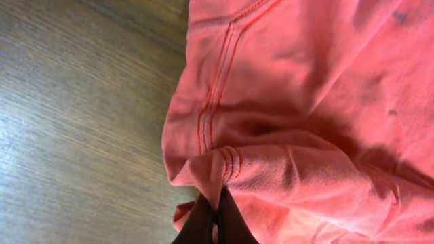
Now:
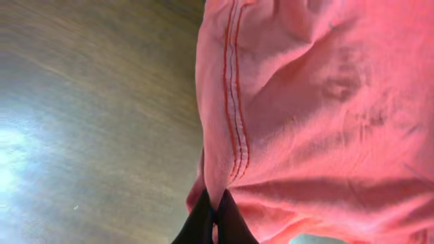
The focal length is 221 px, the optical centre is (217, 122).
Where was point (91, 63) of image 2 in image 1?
out of view
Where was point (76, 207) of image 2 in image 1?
out of view
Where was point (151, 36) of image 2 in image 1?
[68, 64]
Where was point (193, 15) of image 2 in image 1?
[143, 25]
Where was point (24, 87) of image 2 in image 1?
out of view
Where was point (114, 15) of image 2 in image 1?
out of view
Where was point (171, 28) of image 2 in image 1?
[103, 50]
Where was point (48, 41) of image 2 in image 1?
out of view
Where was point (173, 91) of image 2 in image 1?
[114, 152]
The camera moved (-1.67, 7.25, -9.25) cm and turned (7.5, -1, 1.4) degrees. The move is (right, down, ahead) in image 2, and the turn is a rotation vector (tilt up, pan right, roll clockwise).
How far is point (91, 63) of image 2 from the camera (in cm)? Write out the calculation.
In image 1: out of view, so can't triangulate
Depth ≈ 21.7 cm
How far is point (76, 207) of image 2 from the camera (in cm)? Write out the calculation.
In image 1: out of view, so can't triangulate
Depth ≈ 23.4 cm
